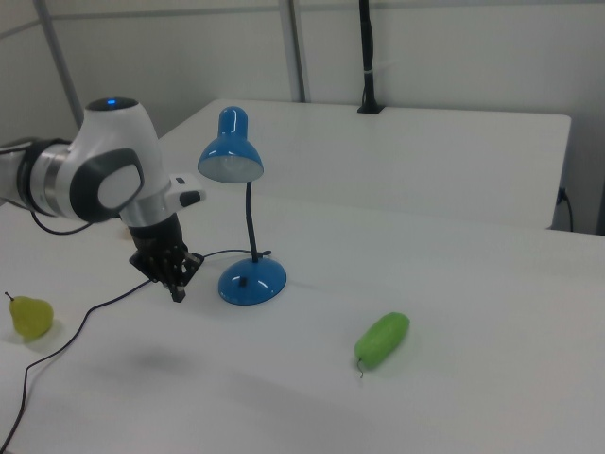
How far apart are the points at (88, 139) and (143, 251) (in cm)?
21.0
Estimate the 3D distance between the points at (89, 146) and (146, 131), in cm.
8.6
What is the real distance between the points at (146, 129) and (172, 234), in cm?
17.2
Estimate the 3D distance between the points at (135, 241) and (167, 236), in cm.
5.1
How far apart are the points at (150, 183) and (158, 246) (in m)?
0.11
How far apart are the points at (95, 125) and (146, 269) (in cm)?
28.5
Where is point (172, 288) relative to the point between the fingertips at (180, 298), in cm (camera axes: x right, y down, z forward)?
-0.7, -1.9, -2.4
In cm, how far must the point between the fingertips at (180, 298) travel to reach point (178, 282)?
4.9
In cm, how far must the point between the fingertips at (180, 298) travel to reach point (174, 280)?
5.6
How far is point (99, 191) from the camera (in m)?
0.71
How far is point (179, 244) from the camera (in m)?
0.89
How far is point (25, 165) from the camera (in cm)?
74.0
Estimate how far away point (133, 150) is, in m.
0.77
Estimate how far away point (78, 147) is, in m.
0.73
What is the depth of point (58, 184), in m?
0.71
